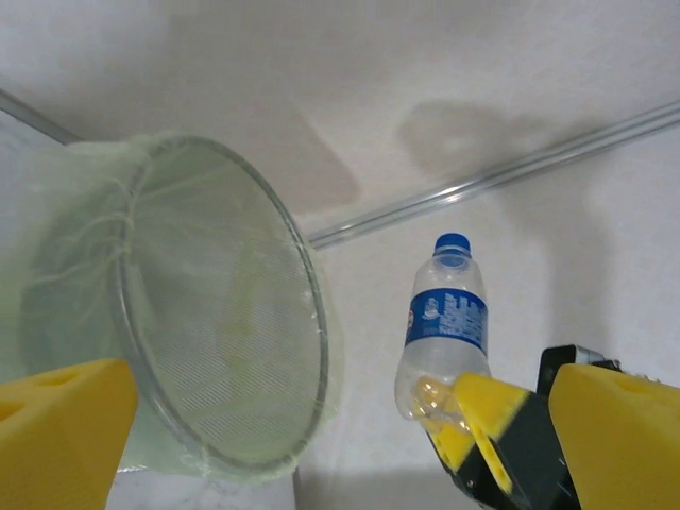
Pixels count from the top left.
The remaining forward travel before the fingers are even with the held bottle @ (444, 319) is 16.1 centimetres.
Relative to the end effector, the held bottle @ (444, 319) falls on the right.
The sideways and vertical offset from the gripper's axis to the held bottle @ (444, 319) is 6.9 centimetres right and 10.9 centimetres down.
